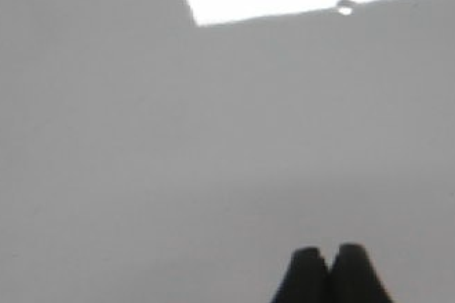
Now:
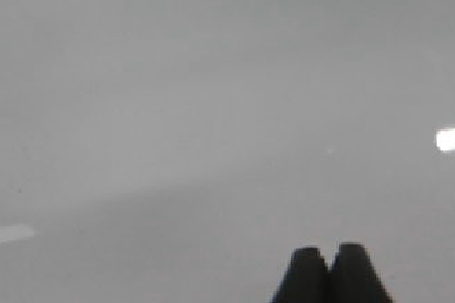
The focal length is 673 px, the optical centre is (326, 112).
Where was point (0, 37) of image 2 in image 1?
[4, 41]
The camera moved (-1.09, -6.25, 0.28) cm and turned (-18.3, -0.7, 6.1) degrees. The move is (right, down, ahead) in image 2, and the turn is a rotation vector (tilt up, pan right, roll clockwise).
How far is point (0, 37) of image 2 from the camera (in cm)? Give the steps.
Match in image 1: (4, 41)
Lens distortion: small
Corrected for the turn = (4, 41) rotated by (18.3, 0.7, -6.1) degrees = (-30, -152)
Shift in y = -152 - 37 = -189 px
Pixels from centre = -152 - 112 = -264 px
Depth = (focal length * move down - pixels from centre * move ahead) / shift = (673 * (-6.25) - (-264) * 0.28) / (-189) = (-4206.25 - (-73.92)) / (-189) = -4132.33 / (-189) = 21.9 cm
